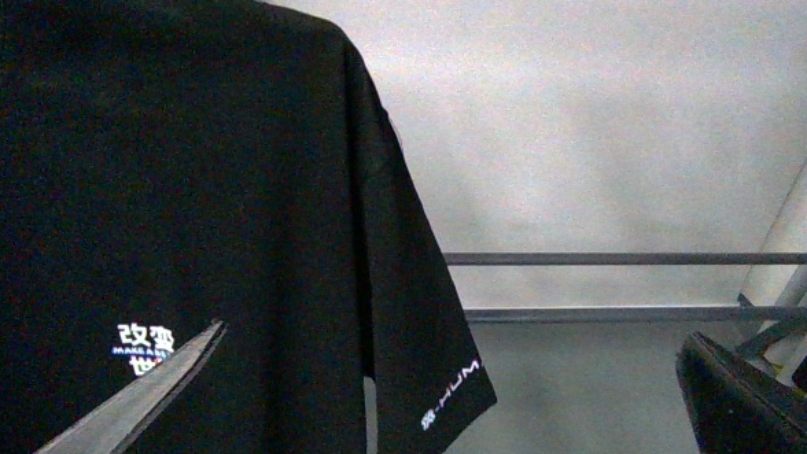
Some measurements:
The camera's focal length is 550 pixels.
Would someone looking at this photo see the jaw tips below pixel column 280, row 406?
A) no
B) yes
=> A)
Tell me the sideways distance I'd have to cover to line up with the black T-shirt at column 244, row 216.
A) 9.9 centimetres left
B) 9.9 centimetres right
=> A)
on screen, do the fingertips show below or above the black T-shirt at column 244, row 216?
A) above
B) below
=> B)
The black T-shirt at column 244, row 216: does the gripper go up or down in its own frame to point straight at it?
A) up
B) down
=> B)
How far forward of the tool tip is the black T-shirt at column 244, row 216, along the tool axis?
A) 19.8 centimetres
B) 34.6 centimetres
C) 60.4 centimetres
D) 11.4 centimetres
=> A)
